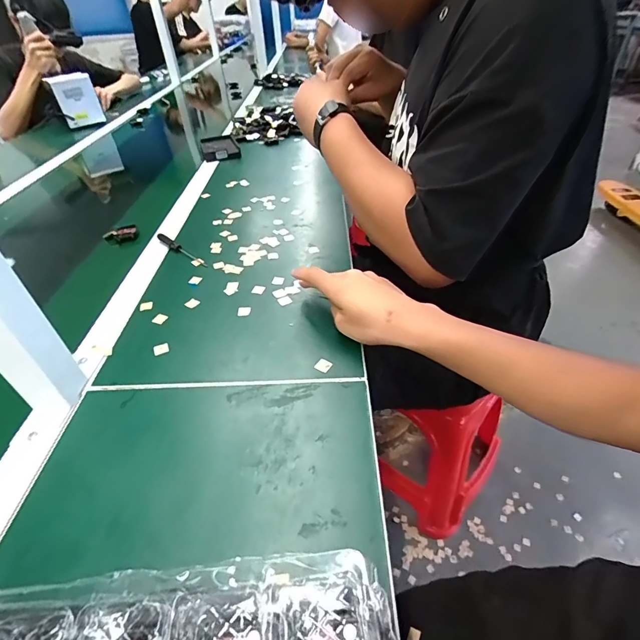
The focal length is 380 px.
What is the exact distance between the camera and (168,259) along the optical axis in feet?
1.975

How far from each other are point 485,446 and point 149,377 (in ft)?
3.430

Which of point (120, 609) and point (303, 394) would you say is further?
point (303, 394)

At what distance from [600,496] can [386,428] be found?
1.857 ft

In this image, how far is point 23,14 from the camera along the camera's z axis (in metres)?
1.184

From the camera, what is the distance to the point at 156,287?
0.542 metres

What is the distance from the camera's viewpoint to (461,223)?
0.406m

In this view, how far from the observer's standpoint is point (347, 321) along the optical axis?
1.354ft

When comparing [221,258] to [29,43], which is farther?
[29,43]

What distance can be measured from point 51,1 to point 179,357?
1.544 m

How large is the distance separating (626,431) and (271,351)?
35.7 centimetres

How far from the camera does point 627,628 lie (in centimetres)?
33.4

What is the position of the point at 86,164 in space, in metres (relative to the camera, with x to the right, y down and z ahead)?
(-0.830, -0.556, 1.361)

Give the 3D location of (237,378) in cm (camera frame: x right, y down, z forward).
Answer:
(-8.8, 6.2, 40.8)

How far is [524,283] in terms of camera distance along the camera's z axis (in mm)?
590

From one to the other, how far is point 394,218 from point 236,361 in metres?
0.243

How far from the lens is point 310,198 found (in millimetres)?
744

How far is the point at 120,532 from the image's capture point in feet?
1.002

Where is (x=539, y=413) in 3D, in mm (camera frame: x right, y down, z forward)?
(225, 96, 391)

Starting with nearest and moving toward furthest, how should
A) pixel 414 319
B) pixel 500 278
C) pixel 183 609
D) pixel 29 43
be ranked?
pixel 183 609 < pixel 414 319 < pixel 500 278 < pixel 29 43

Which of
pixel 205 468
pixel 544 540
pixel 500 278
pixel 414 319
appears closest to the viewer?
pixel 205 468

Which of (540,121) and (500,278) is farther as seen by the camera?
(500,278)

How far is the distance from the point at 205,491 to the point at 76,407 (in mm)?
174
